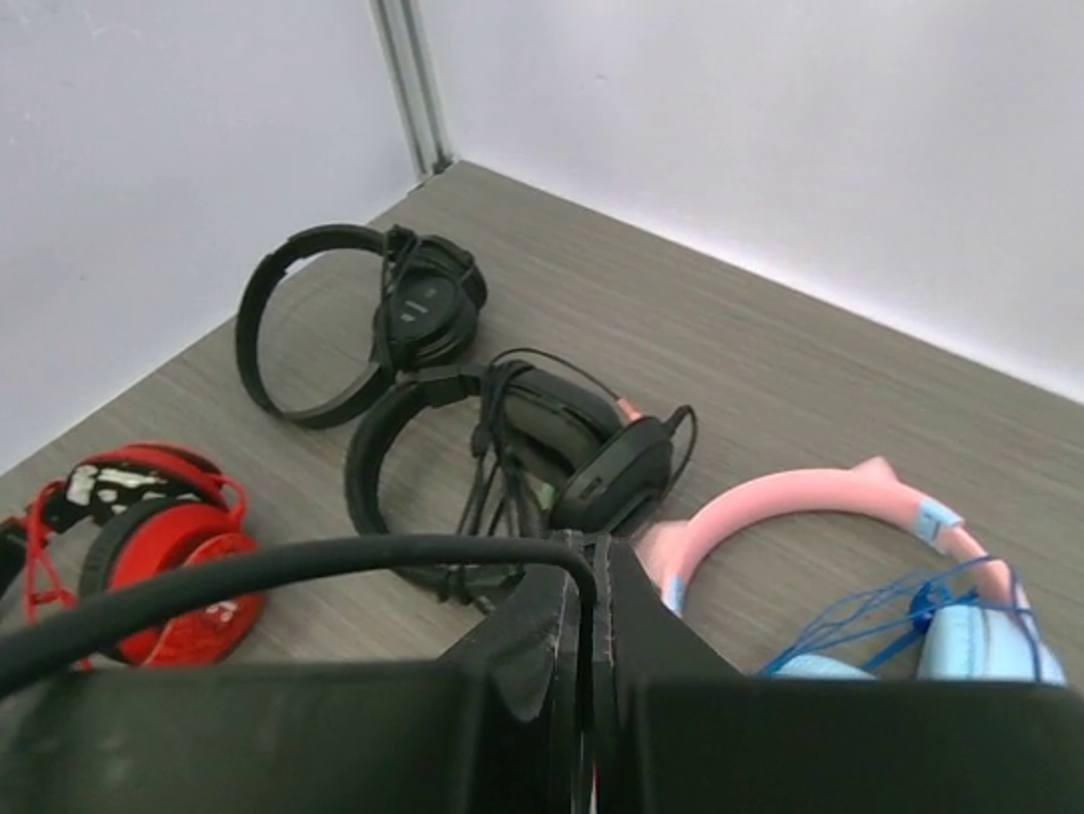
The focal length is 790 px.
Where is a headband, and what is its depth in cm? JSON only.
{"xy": [868, 490], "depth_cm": 45.0}
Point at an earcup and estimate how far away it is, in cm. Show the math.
Position in the image: (974, 640)
Edge pixels: (923, 640), (1043, 644)
Span in the image = sqrt((1043 - 923)^2 + (644 - 640)^2) = 120 px
Real span ≈ 5.0 cm
Depth = focal length * real span / span in the image = 790 * 5.0 / 120 = 32.9 cm
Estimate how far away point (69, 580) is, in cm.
47.1
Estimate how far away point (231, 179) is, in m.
0.628
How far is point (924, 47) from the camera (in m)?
0.447
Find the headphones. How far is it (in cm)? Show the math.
Position in the image: (431, 279)
Edge pixels: (239, 374), (461, 250)
Span in the image = sqrt((461 - 239)^2 + (374 - 250)^2) = 254 px
Real span ≈ 17.8 cm
Depth = focal length * real span / span in the image = 790 * 17.8 / 254 = 55.4 cm
